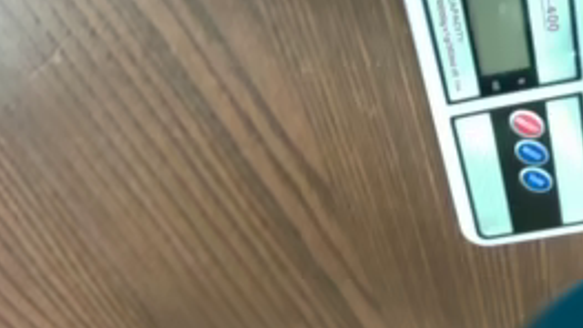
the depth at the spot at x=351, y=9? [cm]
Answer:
Approximately 29 centimetres
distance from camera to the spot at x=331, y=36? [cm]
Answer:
Approximately 30 centimetres
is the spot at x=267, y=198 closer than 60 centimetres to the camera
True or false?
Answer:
True
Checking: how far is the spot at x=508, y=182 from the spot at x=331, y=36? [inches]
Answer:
Approximately 4 inches
